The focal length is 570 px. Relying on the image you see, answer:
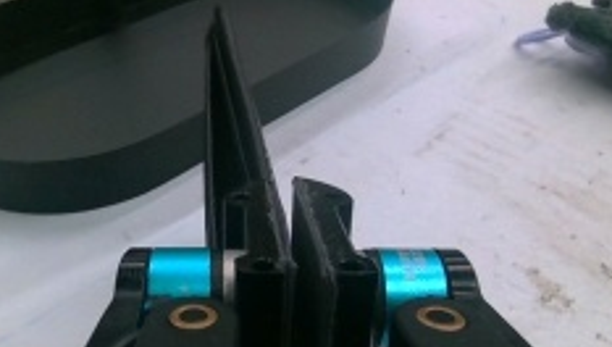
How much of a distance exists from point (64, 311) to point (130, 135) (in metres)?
0.11

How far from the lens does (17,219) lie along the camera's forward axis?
236 mm

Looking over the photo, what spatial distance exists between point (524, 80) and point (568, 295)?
0.533 ft

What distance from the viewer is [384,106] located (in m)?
0.33

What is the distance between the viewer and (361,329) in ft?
0.26

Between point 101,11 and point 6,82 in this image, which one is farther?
point 101,11

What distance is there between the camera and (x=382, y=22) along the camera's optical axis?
13.58 inches

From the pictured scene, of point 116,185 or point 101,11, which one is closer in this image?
point 116,185

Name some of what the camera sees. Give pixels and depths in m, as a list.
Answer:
- plate (93,82): 0.313 m

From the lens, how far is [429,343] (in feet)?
0.23

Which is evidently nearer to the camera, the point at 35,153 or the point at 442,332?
the point at 442,332

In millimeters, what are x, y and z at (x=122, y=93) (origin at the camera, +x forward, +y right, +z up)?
(309, -102, 44)

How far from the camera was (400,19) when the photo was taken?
0.41 m

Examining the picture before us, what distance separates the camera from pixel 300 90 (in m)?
0.31

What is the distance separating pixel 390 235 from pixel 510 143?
0.10 meters

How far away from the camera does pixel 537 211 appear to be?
275 mm

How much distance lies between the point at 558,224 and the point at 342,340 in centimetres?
21.6

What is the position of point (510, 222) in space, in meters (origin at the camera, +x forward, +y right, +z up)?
(0.267, 0.090, -0.022)
